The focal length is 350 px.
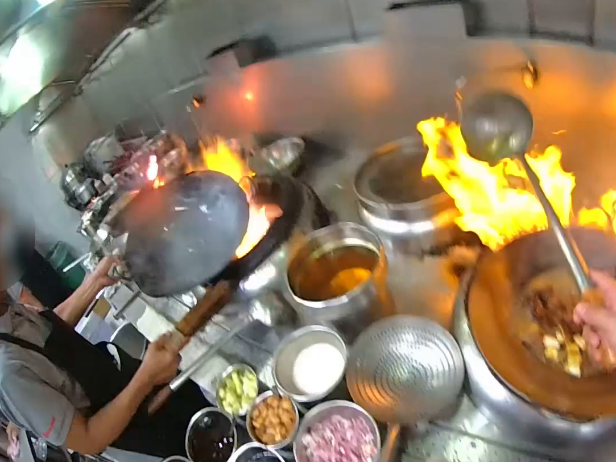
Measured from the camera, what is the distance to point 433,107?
2.046 meters

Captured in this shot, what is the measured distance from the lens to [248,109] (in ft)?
6.410

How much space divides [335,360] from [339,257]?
0.251 m

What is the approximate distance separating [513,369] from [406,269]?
0.475m

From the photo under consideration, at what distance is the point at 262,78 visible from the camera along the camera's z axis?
73.60 inches

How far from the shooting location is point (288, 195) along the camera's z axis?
114.4 cm

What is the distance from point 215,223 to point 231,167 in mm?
869

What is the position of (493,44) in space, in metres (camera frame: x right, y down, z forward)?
(1.066, -1.263, 1.811)

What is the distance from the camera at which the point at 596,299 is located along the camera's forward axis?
296 mm

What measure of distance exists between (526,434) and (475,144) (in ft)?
1.928

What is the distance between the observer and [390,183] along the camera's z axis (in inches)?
44.51

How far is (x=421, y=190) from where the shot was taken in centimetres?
111.1

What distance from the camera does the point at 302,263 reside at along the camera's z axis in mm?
837

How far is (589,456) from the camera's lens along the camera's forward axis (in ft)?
1.300

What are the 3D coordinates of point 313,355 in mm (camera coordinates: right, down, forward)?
(2, 271, 746)

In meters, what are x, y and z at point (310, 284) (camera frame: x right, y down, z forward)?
(0.006, 0.129, 0.858)
